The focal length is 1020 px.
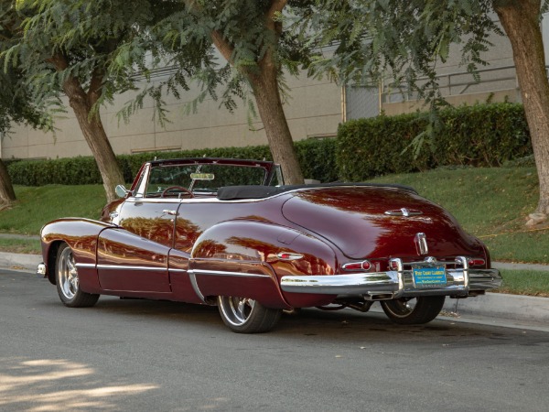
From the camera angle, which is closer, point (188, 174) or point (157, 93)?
point (188, 174)

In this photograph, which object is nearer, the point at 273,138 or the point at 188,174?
the point at 188,174

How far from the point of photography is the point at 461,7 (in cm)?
1200

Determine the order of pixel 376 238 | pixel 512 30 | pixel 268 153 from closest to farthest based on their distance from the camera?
pixel 376 238 → pixel 512 30 → pixel 268 153

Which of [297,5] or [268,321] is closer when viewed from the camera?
[268,321]

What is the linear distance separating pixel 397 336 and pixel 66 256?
3999 mm

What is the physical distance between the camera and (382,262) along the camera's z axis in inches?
315

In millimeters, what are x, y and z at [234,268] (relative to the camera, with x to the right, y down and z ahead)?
(-332, 522, 8461)

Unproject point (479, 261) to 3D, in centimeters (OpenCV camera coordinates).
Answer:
(172, 47, 855)

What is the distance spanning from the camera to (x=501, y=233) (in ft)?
50.5

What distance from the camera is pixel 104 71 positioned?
21.2 metres

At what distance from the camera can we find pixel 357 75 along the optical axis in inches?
549

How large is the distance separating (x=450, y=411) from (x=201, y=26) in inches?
448

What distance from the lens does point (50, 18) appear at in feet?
57.3

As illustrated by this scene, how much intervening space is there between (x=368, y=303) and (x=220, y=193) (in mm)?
1622

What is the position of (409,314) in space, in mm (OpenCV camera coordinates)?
(1245, 1000, 9367)

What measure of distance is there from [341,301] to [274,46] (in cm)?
833

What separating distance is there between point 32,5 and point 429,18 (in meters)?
7.19

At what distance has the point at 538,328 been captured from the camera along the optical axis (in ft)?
29.8

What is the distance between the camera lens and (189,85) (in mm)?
31719

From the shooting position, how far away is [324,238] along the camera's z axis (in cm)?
812

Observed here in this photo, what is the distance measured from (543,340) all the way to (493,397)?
8.03 ft

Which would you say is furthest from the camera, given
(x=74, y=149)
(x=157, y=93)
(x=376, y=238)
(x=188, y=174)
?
(x=74, y=149)
